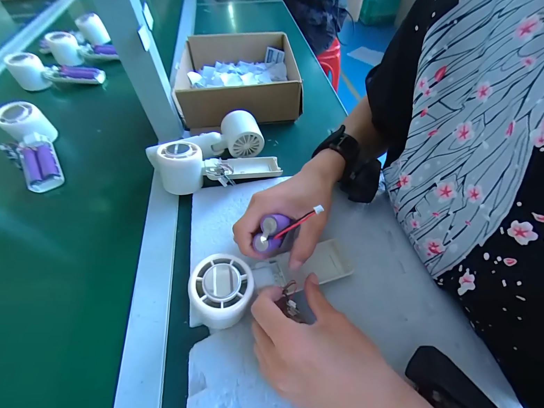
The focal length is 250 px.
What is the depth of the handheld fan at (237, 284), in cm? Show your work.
Edge pixels: (189, 310), (339, 244)
True span ≈ 16.2 cm
Apparent span = √((339 - 189)² + (310 - 244)²) = 164 px
Depth = focal length · true span / apparent span = 250 · 16.2 / 164 = 24.7 cm
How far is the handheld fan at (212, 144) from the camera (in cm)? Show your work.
Edge pixels: (145, 150), (263, 136)
True span ≈ 17.7 cm
Apparent span = √((263 - 145)² + (150 - 136)²) = 119 px
Depth = focal length · true span / apparent span = 250 · 17.7 / 119 = 37.2 cm
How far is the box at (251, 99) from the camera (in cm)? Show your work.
Edge pixels: (173, 85), (302, 85)
True span ≈ 24.6 cm
Apparent span = 302 - 173 = 129 px
Depth = focal length · true span / apparent span = 250 · 24.6 / 129 = 47.7 cm
